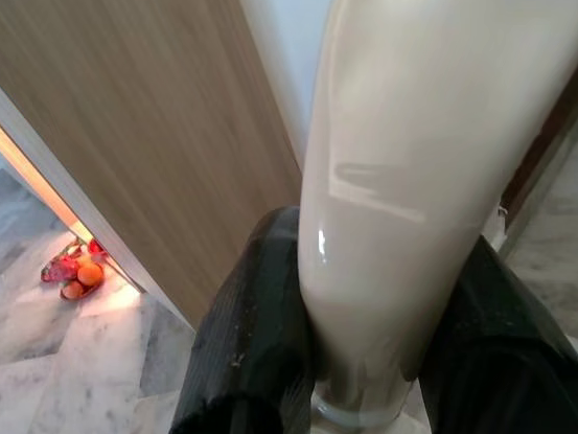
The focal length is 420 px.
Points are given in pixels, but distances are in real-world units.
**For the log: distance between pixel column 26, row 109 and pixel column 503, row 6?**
I'd say 29.4 inches.

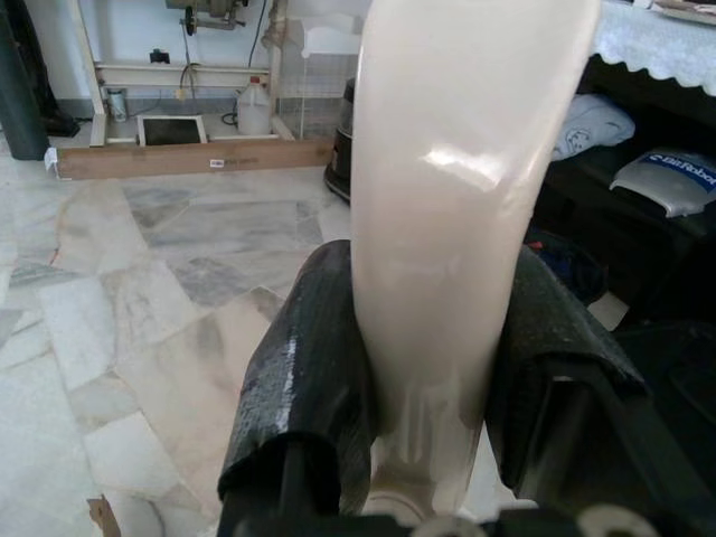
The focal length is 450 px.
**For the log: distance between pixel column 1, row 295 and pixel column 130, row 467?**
I'd say 23.6 inches.

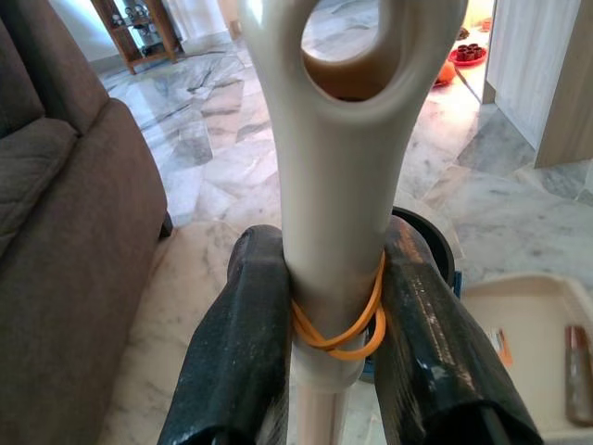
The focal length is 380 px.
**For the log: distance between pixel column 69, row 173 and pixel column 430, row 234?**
I'd say 29.4 inches.

